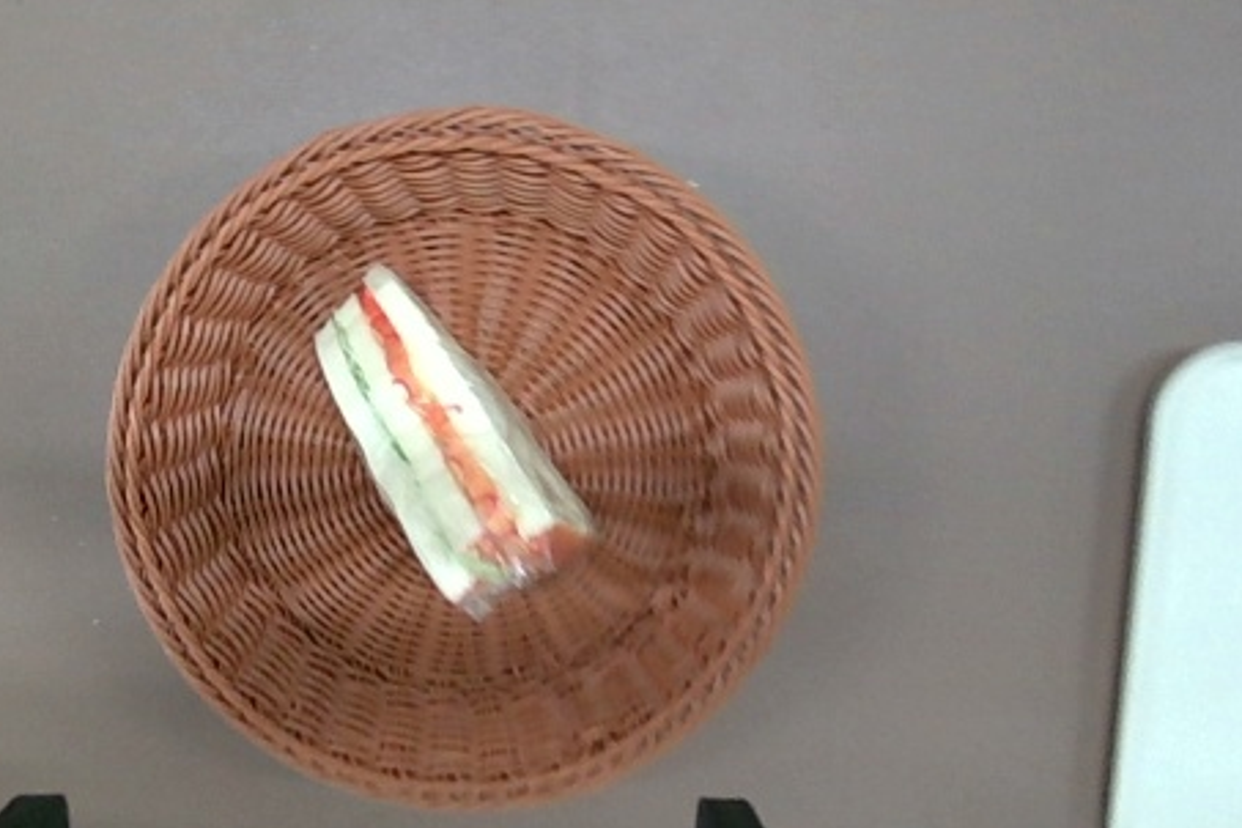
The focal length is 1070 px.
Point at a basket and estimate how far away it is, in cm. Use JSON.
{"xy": [226, 522], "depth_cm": 48.4}
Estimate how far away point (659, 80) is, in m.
0.462
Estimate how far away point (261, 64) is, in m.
0.463
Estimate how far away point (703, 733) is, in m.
0.517
